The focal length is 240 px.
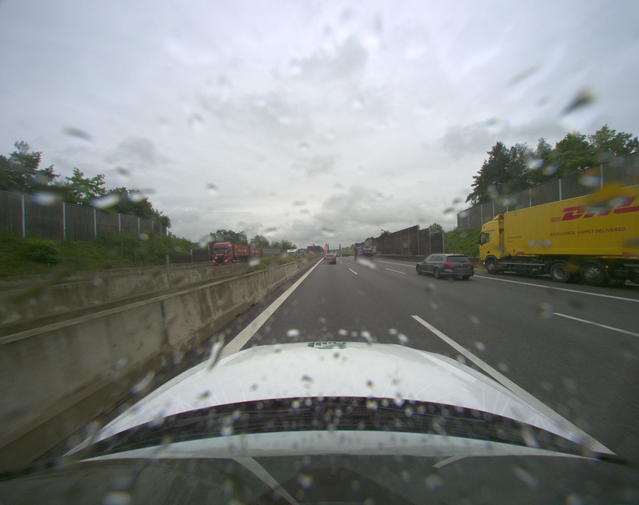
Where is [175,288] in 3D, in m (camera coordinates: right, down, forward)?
(-6.16, 1.52, 9.92)

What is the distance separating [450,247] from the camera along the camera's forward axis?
3498cm

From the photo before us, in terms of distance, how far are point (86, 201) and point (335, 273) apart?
40060 millimetres

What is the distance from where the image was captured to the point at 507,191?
38198mm

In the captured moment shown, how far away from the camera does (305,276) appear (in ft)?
53.0

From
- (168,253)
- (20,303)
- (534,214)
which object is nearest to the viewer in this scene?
(20,303)

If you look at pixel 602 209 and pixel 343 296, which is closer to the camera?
pixel 343 296

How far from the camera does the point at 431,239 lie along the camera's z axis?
37.2 meters

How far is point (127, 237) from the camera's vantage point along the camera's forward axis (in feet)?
116

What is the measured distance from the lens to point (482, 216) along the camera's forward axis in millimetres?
40616

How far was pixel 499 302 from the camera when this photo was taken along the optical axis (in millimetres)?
7104

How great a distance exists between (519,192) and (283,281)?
119 feet

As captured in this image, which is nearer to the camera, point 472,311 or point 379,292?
point 472,311

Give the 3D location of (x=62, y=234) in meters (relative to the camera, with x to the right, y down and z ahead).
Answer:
(-33.22, -2.05, 30.31)

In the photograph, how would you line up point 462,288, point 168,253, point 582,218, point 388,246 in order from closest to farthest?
point 462,288 → point 582,218 → point 168,253 → point 388,246

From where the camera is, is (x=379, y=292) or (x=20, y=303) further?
(x=379, y=292)

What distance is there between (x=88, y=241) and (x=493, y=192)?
60.3 meters

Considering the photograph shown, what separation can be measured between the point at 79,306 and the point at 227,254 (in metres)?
33.6

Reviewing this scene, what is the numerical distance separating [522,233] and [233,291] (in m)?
16.0

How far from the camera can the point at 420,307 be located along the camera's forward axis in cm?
656

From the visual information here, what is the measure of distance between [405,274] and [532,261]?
22.5 feet

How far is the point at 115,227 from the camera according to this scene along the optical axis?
125ft

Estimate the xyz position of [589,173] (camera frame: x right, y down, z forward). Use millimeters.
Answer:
(26140, -7547, 23530)
